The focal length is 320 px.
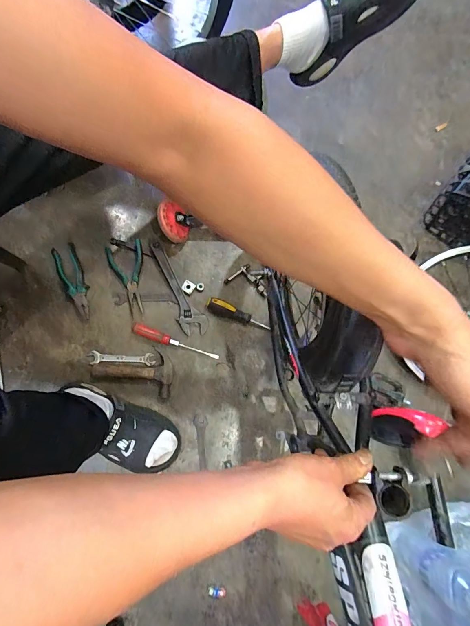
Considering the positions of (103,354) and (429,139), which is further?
(429,139)

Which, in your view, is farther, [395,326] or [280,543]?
[280,543]

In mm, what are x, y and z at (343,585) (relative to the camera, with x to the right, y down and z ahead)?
(124, 344, 463)

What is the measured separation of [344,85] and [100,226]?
80.1cm

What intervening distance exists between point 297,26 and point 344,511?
761 mm

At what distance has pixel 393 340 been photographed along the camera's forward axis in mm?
305

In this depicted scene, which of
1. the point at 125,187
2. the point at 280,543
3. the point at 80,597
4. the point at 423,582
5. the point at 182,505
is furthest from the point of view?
the point at 125,187

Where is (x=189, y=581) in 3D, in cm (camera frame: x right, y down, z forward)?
(-10.3, 50.1, 62.5)

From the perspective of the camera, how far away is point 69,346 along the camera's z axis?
0.670m

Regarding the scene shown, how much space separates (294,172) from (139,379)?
0.582 meters

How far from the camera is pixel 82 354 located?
0.673 metres

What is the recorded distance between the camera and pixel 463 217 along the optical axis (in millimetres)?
802

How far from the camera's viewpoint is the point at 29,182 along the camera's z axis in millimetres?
433

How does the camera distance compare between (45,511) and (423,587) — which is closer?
(45,511)

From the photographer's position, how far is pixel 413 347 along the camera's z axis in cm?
29.3

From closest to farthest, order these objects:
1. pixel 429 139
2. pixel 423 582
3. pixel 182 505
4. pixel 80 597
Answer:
pixel 80 597 → pixel 182 505 → pixel 423 582 → pixel 429 139

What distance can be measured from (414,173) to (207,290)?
0.633m

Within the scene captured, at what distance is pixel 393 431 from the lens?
0.716 m

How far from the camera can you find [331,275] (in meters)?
0.271

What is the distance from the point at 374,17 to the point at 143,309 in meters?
0.696

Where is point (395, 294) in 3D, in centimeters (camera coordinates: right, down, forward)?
(11.4, -1.7, 27.1)

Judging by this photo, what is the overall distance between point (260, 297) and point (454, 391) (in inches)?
20.08

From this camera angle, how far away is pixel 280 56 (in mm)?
642
